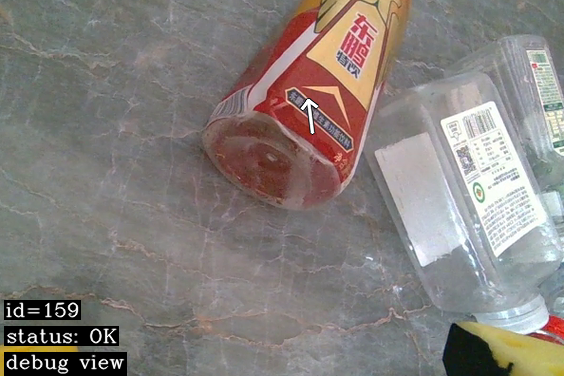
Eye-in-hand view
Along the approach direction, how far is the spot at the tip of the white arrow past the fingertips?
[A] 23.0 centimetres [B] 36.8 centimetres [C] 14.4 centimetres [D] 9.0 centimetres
D
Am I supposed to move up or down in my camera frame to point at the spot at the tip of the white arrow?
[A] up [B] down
A
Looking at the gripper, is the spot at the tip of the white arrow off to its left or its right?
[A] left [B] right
B
